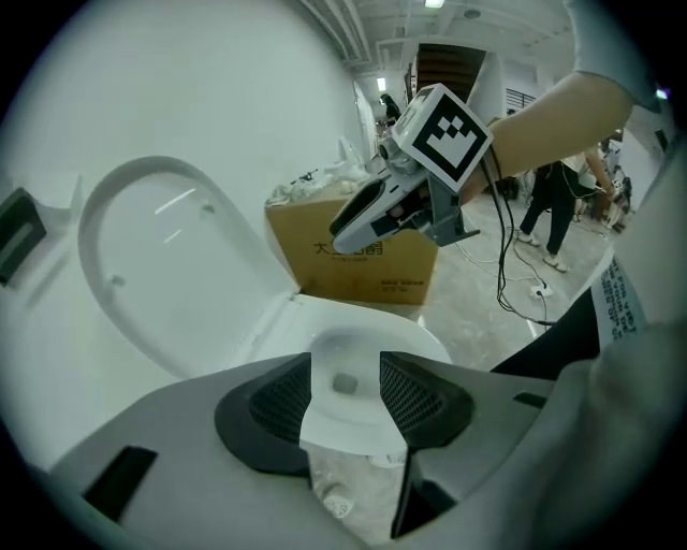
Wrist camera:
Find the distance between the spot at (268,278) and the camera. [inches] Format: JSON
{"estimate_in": 18.5}

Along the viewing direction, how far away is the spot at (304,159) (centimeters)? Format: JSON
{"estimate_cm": 100.7}

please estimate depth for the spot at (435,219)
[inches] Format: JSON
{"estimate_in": 5.4}

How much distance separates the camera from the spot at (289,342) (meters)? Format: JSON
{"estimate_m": 0.402}

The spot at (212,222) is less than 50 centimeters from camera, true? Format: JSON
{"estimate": true}

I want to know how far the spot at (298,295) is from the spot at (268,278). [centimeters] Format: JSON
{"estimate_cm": 10.9}

